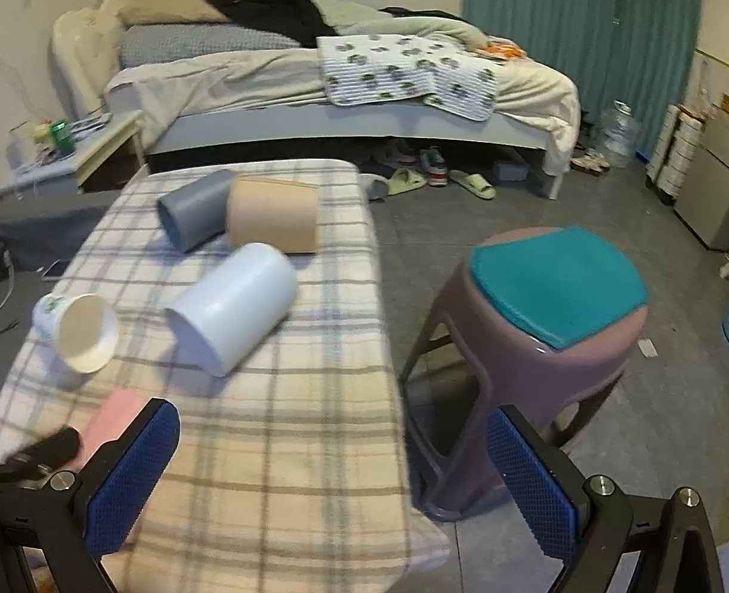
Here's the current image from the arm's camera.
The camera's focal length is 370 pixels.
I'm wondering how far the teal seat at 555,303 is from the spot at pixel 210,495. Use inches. Just about 16.8 inches.
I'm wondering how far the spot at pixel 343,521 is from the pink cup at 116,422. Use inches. Just about 6.4 inches.
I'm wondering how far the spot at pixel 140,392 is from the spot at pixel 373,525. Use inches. Just about 8.4 inches.
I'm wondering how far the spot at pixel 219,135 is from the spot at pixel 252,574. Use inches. Just about 55.2 inches.
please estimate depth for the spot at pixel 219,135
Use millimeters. It's about 1229 millimeters away.
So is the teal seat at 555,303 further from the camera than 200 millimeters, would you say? yes
